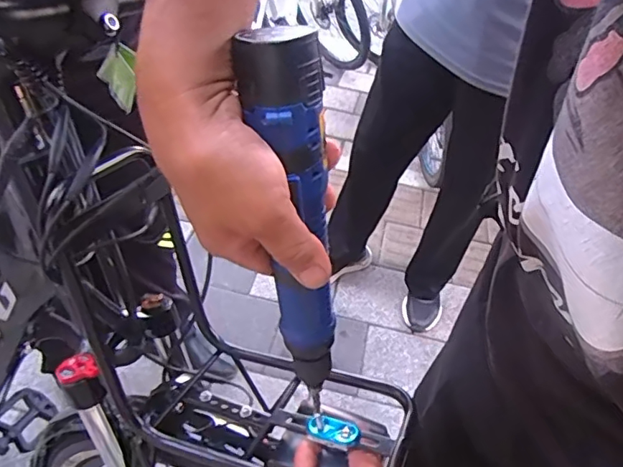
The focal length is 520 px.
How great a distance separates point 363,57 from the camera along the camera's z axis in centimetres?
257.5

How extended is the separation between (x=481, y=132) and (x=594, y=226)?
1085 millimetres

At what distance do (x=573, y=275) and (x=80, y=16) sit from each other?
12.96 inches

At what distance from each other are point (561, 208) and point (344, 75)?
245.8 cm

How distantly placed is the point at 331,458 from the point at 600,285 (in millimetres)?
317

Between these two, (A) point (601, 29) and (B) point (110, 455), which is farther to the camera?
(B) point (110, 455)

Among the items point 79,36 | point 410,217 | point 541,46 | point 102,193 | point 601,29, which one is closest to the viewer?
point 601,29

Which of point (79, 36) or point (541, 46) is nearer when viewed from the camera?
point (541, 46)

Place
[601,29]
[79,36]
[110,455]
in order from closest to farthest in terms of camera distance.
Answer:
1. [601,29]
2. [79,36]
3. [110,455]

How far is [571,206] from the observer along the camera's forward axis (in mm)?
233

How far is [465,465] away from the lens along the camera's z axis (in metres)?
0.871

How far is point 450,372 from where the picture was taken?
26.80 inches

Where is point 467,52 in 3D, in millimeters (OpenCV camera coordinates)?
(297, -343, 988)

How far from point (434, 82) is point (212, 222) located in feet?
3.304

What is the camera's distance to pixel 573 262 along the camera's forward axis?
0.245m

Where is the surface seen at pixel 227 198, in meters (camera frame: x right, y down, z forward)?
(-0.045, -0.019, 0.284)

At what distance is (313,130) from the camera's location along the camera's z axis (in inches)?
12.33

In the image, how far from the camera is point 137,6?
1.291 ft

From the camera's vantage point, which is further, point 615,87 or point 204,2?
point 204,2

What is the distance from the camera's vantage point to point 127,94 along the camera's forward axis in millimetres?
495

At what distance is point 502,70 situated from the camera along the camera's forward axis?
966 mm

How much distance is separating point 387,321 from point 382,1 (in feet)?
5.499

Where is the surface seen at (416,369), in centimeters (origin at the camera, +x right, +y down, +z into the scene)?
(28.0, 36.2, 138.0)
